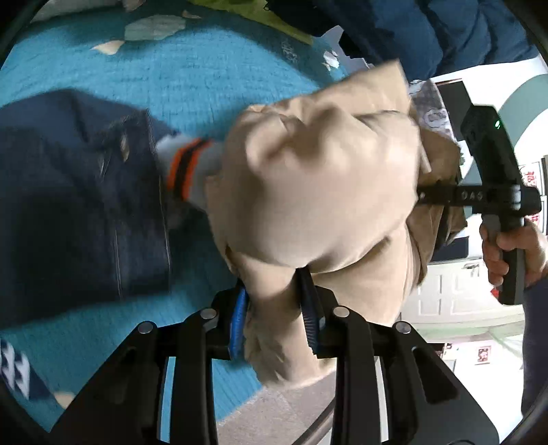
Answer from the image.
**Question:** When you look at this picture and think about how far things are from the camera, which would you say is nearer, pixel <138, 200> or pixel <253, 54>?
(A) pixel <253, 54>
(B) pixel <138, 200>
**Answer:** B

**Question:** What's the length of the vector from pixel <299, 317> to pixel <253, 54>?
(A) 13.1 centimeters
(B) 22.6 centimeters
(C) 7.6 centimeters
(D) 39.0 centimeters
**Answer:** D

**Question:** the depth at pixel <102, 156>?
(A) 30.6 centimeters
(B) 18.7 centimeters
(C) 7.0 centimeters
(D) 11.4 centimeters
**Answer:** D

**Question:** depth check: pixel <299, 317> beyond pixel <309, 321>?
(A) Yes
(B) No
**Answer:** A

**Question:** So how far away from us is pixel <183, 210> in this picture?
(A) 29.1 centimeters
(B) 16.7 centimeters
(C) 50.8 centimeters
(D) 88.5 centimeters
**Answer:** B

